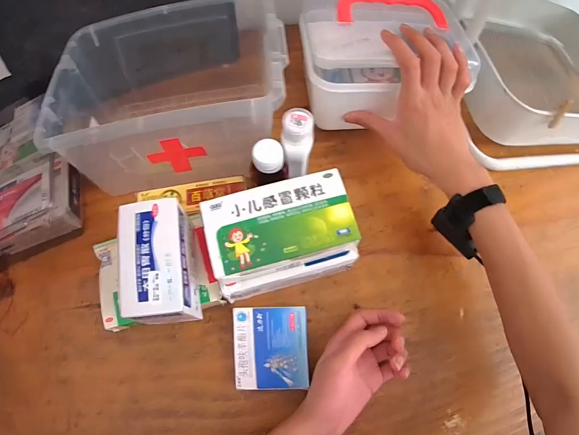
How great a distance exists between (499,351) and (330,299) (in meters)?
0.231

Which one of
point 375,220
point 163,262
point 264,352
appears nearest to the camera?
point 163,262

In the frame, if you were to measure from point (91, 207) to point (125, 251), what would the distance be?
189mm

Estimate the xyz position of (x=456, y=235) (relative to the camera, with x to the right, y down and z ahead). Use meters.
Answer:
(0.184, 0.020, 0.358)

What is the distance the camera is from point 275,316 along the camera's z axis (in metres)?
0.360

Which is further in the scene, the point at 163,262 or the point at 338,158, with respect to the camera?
the point at 338,158

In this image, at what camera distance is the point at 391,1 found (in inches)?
13.96

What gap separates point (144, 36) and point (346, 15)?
0.254 metres

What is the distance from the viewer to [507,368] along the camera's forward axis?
1.151ft

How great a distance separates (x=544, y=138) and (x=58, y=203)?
25.94 inches

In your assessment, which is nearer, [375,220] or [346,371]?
[346,371]

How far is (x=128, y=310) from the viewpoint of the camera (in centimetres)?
27.7

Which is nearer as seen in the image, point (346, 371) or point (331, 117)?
point (346, 371)

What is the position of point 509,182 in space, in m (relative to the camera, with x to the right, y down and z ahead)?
(0.320, -0.054, 0.440)

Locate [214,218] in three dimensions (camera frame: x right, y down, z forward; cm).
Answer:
(-7.1, 0.1, 32.7)

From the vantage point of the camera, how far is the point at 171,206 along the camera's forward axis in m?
0.311

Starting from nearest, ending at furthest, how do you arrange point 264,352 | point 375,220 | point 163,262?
point 163,262 < point 264,352 < point 375,220

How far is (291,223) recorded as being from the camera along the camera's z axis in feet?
1.065

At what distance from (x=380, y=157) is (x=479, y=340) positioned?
0.270 metres

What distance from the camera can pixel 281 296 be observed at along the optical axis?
39.1cm

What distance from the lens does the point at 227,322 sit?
0.378 m

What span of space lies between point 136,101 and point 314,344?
16.68 inches

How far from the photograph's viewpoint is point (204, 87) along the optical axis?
501 mm
